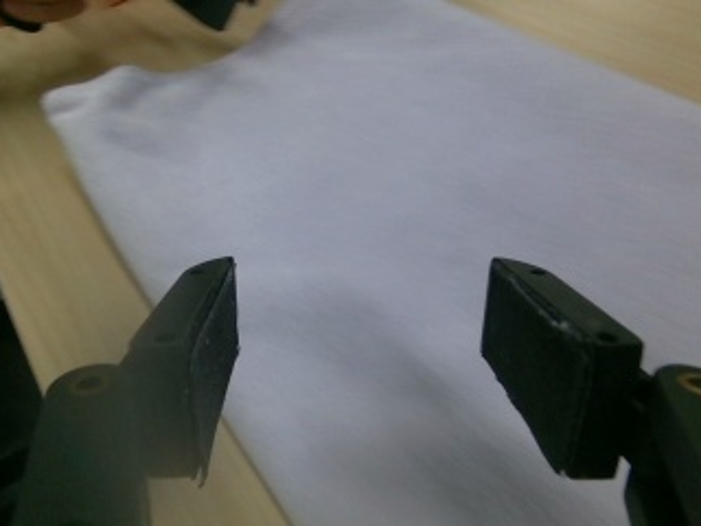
Point x=29, y=158 or point x=288, y=220, which one's closer? point x=288, y=220
What's the depth of the cloth near x=426, y=141 in this frame? 22.4 centimeters
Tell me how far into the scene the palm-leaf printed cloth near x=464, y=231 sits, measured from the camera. not in this picture
How far are point x=274, y=97 and point x=483, y=277 from each other? 15.1 centimeters
